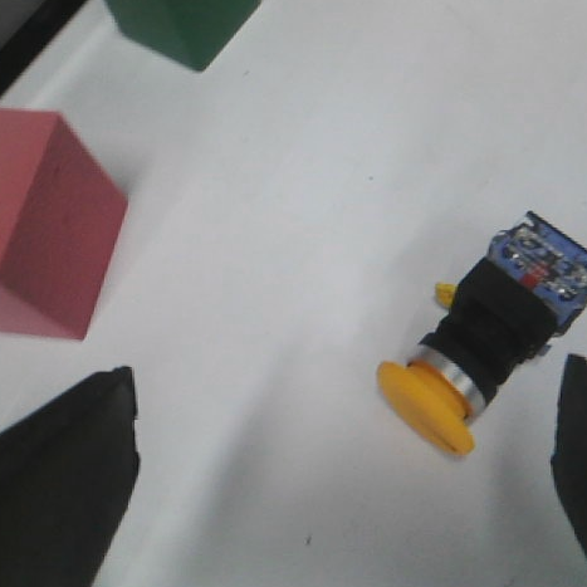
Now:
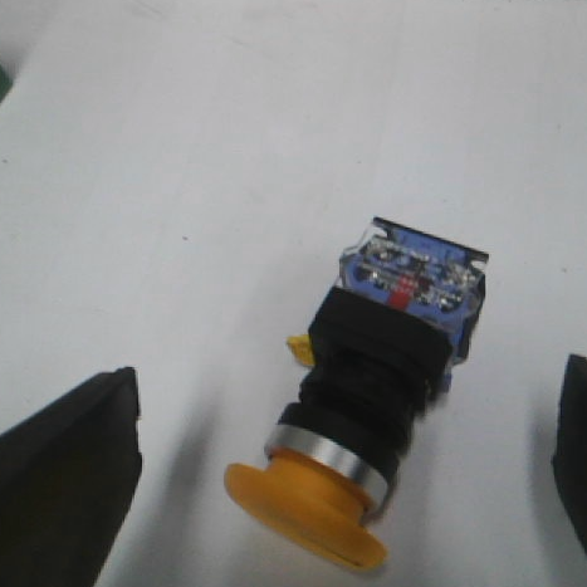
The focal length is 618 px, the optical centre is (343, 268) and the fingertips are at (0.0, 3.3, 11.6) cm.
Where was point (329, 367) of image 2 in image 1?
[465, 315]
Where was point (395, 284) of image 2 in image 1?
[530, 268]
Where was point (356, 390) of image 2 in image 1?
[481, 337]
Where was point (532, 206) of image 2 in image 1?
out of view
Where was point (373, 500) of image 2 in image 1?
[473, 412]
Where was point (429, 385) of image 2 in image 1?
[533, 348]
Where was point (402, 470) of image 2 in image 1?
[498, 398]
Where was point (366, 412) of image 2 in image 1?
[483, 354]
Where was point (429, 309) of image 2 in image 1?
[550, 294]
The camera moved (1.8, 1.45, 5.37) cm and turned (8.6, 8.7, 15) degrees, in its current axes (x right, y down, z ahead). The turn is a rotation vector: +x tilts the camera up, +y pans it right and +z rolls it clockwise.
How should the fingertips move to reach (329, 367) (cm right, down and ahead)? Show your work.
Same point in image 1: (465, 315)
Lens distortion: small
With the camera's turn undone = (465, 315) rotated by (-8.6, -8.7, -15) degrees = (392, 386)
Shift in x = 392 - 329 = 63 px
Pixels from centre = 392 - 343 = 49 px
Depth = (focal length × move right - pixels from centre × move ahead) / shift = (618 × 1.8 - 49 × 5.37) / 63 = (1112.4 - 263.13) / 63 = 849.27 / 63 = 13.5 cm
Right of the camera = (x - centre x) × depth / focal length = (329 - 343) × 13.5 / 618 = -0.3 cm
Down from the camera = (y - centre y) × depth / focal length = (367 - 268) × 13.5 / 618 = 2.2 cm
From the fingertips = (right, down, depth) - fingertips = (-0.3, 2.2, 13.5) - (0.0, 3.3, 11.6) = (-0.3, -1.1, 1.9) cm
Between the fingers? no
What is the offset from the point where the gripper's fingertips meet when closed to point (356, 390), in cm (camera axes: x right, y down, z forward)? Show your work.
Same point in image 1: (481, 337)
Lens distortion: small
With the camera's turn undone = (481, 337) rotated by (-8.6, -8.7, -15) degrees = (413, 403)
Shift in x = 413 - 356 = 57 px
Pixels from centre = 413 - 343 = 70 px
Depth = (focal length × move right - pixels from centre × move ahead) / shift = (618 × 1.8 - 70 × 5.37) / 57 = (1112.4 - 375.9) / 57 = 736.5 / 57 = 12.9 cm
Right of the camera = (x - centre x) × depth / focal length = (356 - 343) × 12.9 / 618 = 0.3 cm
Down from the camera = (y - centre y) × depth / focal length = (390 - 268) × 12.9 / 618 = 2.5 cm
From the fingertips = (right, down, depth) - fingertips = (0.3, 2.5, 12.9) - (0.0, 3.3, 11.6) = (0.3, -0.8, 1.3) cm
Between the fingers? maybe
